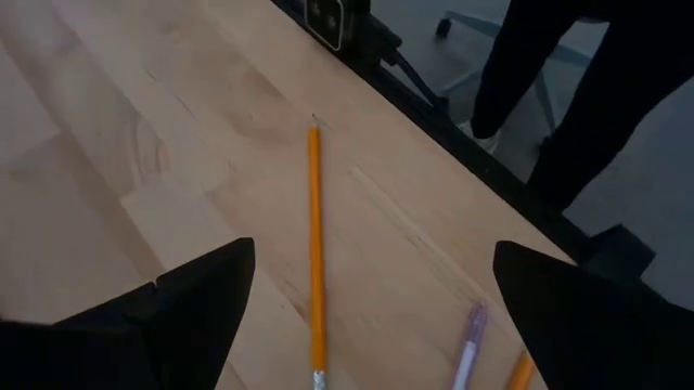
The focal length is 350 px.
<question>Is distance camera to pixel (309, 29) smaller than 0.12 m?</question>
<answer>Nope.</answer>
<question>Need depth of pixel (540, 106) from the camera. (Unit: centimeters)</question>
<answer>About 117.3 cm.</answer>
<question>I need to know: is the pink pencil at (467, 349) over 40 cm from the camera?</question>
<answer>Nope.</answer>
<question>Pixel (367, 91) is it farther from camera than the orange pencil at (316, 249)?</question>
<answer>Yep.</answer>
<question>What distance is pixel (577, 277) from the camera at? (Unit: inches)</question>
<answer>About 3.1 in.</answer>
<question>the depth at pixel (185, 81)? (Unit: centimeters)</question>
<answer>About 28.0 cm.</answer>
